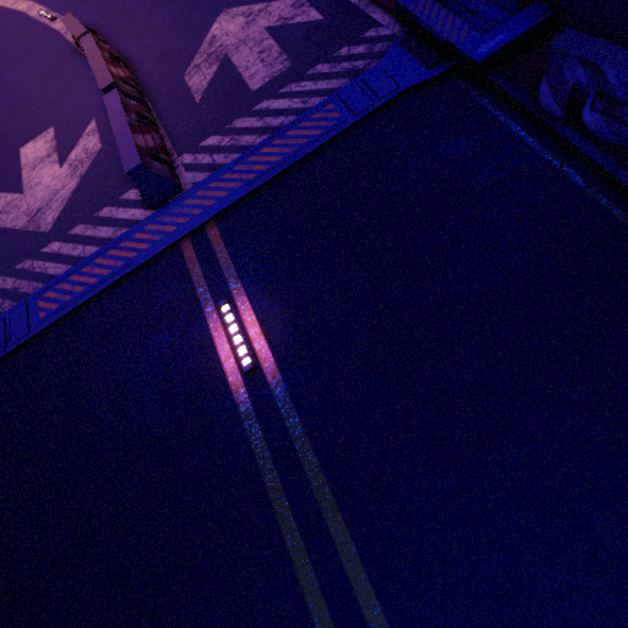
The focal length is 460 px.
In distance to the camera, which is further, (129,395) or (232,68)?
(232,68)

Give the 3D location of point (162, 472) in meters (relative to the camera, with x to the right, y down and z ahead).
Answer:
(-1.81, 1.90, 6.02)

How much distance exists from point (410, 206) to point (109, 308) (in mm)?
4924

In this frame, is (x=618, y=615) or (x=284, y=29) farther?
(x=284, y=29)

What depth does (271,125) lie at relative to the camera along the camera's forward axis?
7906 mm

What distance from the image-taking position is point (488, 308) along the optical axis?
5.12 metres

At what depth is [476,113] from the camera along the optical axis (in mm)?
6246

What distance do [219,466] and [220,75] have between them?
292 inches

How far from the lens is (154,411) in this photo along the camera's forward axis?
645 centimetres

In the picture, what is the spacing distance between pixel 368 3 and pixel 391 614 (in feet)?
31.0

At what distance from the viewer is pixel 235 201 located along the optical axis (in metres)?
7.37

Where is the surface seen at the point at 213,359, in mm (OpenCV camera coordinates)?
(-1310, 577, 6395)

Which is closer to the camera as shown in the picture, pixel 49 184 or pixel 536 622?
pixel 536 622

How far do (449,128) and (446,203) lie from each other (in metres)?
1.33

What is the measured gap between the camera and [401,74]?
23.1 ft

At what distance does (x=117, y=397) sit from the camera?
6796 millimetres

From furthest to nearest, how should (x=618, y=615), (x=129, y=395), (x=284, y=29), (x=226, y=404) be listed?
1. (x=284, y=29)
2. (x=129, y=395)
3. (x=226, y=404)
4. (x=618, y=615)

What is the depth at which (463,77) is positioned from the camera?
6609 millimetres

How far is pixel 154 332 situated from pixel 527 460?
5.21 metres

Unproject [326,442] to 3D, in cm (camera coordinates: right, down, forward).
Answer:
(16, 141, 531)

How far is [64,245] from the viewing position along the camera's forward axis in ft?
28.8

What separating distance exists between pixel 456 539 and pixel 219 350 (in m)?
3.65

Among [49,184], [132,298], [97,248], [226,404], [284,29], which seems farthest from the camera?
[49,184]
